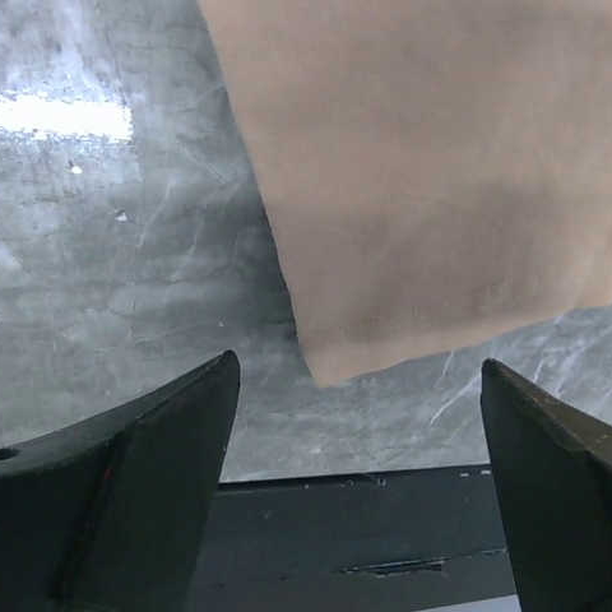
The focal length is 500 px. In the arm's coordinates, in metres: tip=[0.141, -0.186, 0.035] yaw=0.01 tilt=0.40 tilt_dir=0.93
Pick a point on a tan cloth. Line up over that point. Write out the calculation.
Tan cloth: pixel (480, 168)
Where the gripper would land: (341, 318)
Gap right in the image ≈ 0.044 m
Gap up in the image ≈ 0.051 m
Image right, in the arm's axes = (cos(yaw), sin(yaw)) = (cos(0.01), sin(0.01)) = (1.000, 0.010)
Image up, in the arm's axes = (-sin(yaw), cos(yaw)) = (-0.010, 1.000)
Move = gap right · image right + gap up · image up = 0.044 · (1.000, 0.010) + 0.051 · (-0.010, 1.000) = (0.043, 0.051) m
New position = tip + move = (0.141, -0.186) + (0.043, 0.051) = (0.184, -0.135) m
Distance to move = √(0.043² + 0.051²) = 0.067 m
Lined up already (within 0.02 m)? 0.067 ≥ 0.02, so no
